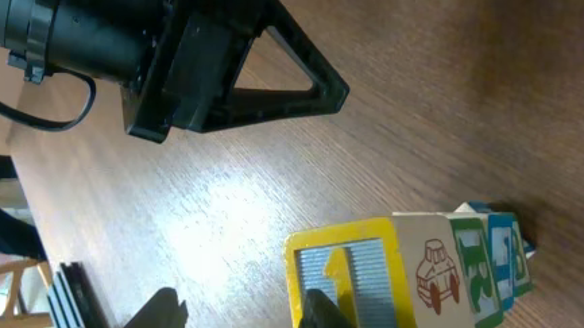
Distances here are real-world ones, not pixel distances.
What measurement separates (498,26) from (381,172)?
9.5 centimetres

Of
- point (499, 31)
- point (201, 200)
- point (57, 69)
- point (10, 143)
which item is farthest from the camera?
point (10, 143)

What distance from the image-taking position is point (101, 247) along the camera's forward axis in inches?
17.86

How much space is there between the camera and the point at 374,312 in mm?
96

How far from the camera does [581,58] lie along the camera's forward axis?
0.205 m

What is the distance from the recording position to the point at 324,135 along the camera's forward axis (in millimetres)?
286

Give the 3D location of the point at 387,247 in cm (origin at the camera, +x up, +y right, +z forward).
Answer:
(-1.8, 2.0, 9.7)

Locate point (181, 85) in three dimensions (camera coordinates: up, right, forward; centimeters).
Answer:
(2.7, -3.9, 14.8)

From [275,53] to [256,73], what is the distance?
0.86 inches

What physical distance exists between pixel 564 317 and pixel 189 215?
0.854 ft

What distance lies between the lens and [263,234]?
0.312m

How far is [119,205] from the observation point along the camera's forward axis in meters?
0.439

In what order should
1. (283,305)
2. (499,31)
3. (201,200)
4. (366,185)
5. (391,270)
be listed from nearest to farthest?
(391,270)
(499,31)
(366,185)
(283,305)
(201,200)

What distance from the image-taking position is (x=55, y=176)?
21.61 inches

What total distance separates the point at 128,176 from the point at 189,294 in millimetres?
147

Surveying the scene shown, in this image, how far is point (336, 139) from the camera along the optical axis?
28.0 centimetres

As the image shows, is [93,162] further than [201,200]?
Yes

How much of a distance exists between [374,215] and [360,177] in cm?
2.4

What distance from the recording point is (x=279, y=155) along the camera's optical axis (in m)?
0.308

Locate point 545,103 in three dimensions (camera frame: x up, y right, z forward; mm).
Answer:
(28, 114, 212)

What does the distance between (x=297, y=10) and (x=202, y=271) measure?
8.38 inches

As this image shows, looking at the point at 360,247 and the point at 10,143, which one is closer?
the point at 360,247

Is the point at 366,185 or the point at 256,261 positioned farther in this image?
the point at 256,261
